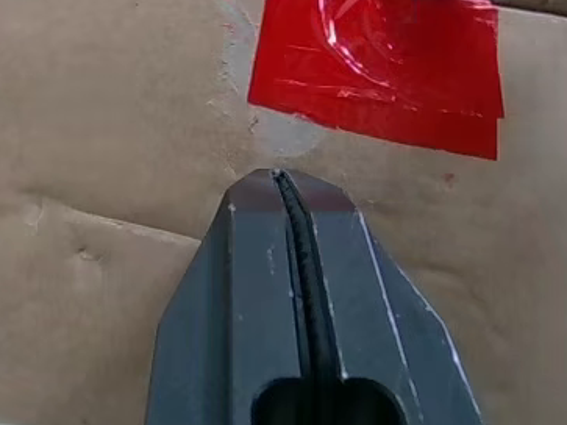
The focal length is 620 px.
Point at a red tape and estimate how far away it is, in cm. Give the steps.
Location: (397, 66)
Edge pixels: (261, 35), (498, 76)
Size in pixels = sqrt((498 - 261)^2 + (76 - 35)^2) = 241 px
Actual size ≈ 4.7 cm
Depth = focal length * actual size / size in pixels = 620 * 4.7 / 241 = 12.1 cm
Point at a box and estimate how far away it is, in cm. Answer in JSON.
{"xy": [77, 128], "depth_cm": 11.0}
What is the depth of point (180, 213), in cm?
10.3
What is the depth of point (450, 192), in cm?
10.7
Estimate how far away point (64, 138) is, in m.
0.109
